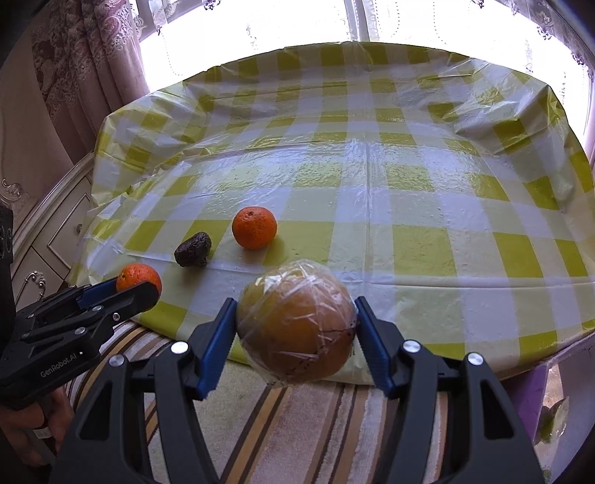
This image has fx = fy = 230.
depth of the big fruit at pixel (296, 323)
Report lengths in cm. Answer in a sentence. The depth of the big fruit at pixel (296, 323) is 8.9 cm.
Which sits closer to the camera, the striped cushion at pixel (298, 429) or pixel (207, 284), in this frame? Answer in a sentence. Of the striped cushion at pixel (298, 429) and pixel (207, 284), the shallower in depth is the striped cushion at pixel (298, 429).
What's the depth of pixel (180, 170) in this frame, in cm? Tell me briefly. In camera coordinates, pixel (180, 170) has a depth of 38.1 cm.
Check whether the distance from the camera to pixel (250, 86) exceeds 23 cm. Yes
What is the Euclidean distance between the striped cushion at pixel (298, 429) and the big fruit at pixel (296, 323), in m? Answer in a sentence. The real-world distance between the striped cushion at pixel (298, 429) and the big fruit at pixel (296, 323) is approximately 0.077 m.
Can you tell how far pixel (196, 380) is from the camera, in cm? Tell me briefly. Pixel (196, 380) sits 6.1 cm from the camera.
